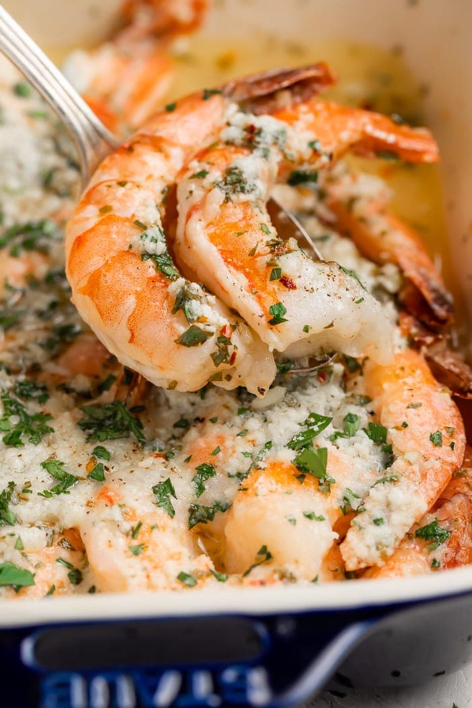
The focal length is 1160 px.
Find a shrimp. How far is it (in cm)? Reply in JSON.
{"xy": [145, 263], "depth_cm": 23.4}
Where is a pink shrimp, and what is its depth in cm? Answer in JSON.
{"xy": [413, 454], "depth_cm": 24.0}
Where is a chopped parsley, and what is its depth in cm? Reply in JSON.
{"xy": [110, 422], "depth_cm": 25.5}
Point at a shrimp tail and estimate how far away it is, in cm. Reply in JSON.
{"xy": [278, 81], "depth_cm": 27.1}
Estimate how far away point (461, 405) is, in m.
0.26
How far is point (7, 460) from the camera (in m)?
0.24
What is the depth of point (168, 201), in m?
0.26
